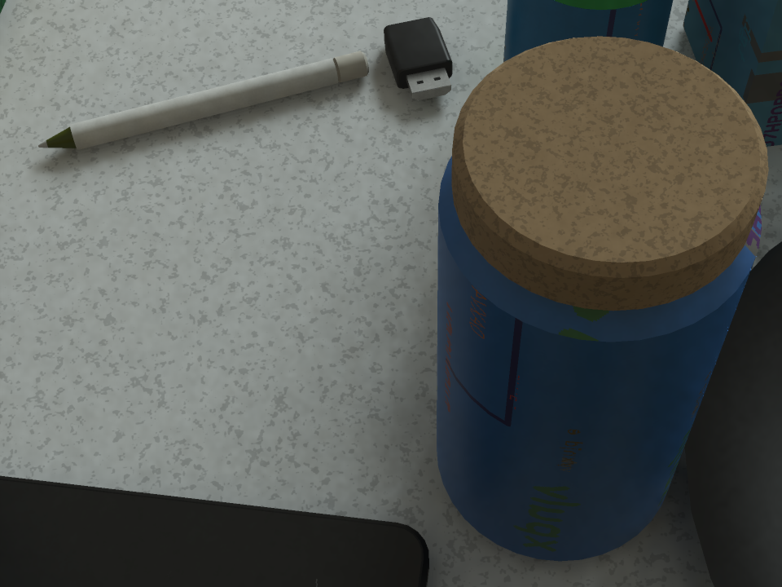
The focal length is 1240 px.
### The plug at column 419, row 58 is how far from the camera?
about 432 mm

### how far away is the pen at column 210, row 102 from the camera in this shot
about 426 mm

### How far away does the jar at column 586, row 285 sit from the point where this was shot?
about 229 mm

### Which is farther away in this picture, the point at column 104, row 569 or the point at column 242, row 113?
the point at column 242, row 113

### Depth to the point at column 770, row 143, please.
about 416 mm

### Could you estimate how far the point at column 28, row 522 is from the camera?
about 341 mm

